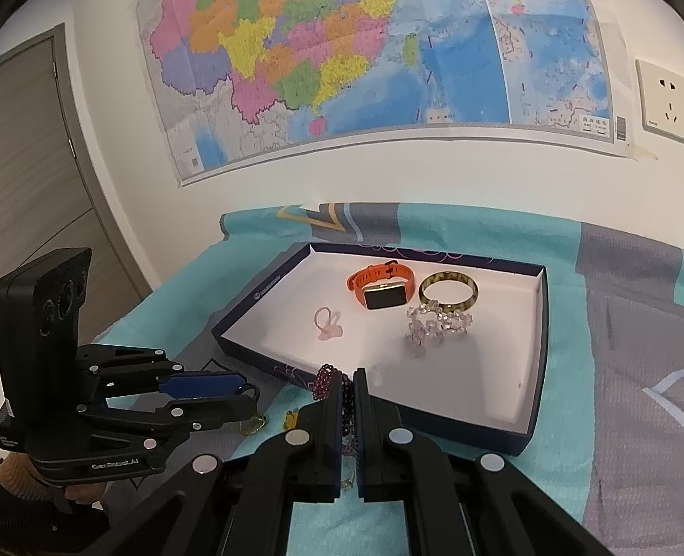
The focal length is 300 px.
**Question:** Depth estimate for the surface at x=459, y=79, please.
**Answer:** 0.274 m

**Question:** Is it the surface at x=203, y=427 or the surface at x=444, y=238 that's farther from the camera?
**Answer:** The surface at x=444, y=238

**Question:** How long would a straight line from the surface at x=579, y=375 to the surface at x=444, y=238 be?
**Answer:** 0.256 m

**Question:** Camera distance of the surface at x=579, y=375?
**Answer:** 0.168 m

